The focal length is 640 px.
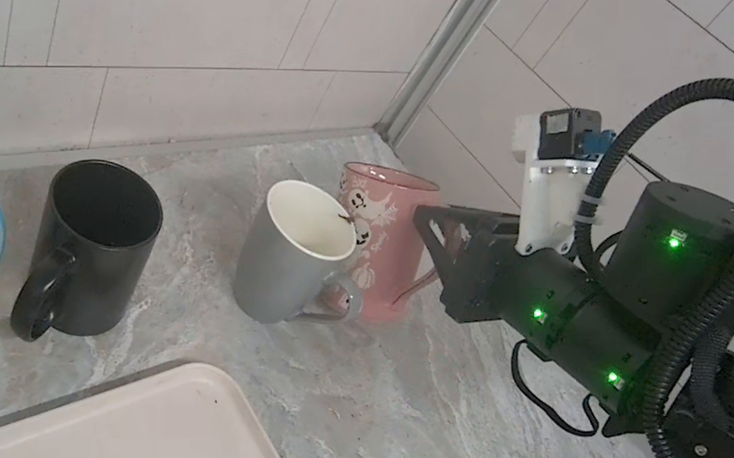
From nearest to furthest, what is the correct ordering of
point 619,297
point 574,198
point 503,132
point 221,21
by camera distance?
point 619,297 < point 574,198 < point 221,21 < point 503,132

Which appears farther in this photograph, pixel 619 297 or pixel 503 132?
pixel 503 132

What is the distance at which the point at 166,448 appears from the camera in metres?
0.422

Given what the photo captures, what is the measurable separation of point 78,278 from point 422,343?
360 mm

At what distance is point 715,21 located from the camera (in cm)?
71.9

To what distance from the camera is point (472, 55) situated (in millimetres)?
876

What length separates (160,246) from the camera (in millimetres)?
545

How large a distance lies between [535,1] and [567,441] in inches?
18.68

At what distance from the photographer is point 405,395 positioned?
0.592 metres

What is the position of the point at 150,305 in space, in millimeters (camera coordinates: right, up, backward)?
(-181, -61, -497)

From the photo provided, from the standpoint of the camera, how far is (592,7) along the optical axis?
0.784 metres

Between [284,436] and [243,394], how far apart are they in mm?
46

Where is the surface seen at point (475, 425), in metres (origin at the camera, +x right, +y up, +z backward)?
(0.094, -0.175, -0.618)

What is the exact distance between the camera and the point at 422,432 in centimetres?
57.3

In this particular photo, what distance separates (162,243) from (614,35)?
0.545 m

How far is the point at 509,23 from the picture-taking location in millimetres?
842

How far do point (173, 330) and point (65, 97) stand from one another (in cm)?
23.3

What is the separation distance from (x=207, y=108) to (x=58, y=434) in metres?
0.395

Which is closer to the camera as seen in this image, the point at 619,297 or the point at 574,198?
the point at 619,297

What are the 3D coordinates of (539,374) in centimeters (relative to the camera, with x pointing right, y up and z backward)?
(17.6, -15.0, -72.4)

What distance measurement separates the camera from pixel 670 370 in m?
0.381

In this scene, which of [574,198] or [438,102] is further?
[438,102]

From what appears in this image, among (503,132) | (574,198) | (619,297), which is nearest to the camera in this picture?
(619,297)
